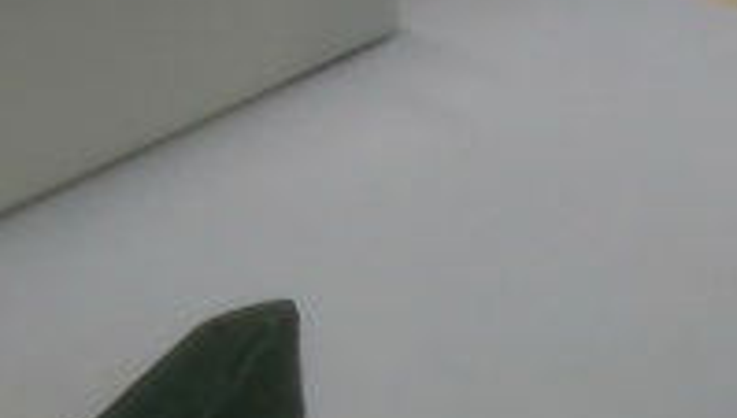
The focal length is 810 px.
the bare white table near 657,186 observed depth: 0.311 metres
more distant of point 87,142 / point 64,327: point 87,142
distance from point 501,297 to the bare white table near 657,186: 0.086 metres
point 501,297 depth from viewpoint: 0.278 metres
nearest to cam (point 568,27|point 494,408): point 494,408
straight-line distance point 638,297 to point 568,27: 0.211 metres
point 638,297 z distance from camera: 0.265 metres
